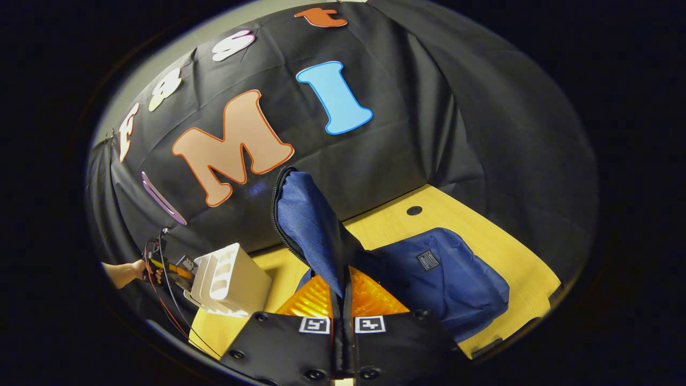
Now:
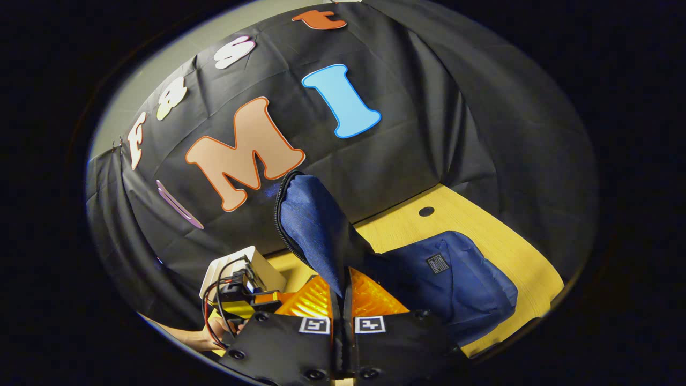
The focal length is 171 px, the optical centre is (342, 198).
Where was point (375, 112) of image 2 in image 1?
[367, 110]
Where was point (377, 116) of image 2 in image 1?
[369, 114]
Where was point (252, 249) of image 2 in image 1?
[236, 246]
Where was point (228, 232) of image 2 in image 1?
[211, 229]
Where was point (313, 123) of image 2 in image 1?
[304, 118]
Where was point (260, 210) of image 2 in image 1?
[245, 206]
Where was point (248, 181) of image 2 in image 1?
[235, 175]
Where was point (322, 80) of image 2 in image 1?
[317, 76]
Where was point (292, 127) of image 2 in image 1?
[282, 121]
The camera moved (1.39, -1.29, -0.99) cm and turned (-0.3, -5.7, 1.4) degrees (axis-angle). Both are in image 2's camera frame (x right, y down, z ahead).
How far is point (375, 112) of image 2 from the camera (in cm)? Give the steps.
In image 1: (367, 110)
Lens distortion: too large to triangulate
Estimated depth: about 45.9 cm
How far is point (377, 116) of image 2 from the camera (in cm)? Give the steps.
In image 1: (369, 114)
Lens distortion: too large to triangulate
Estimated depth: about 46.4 cm
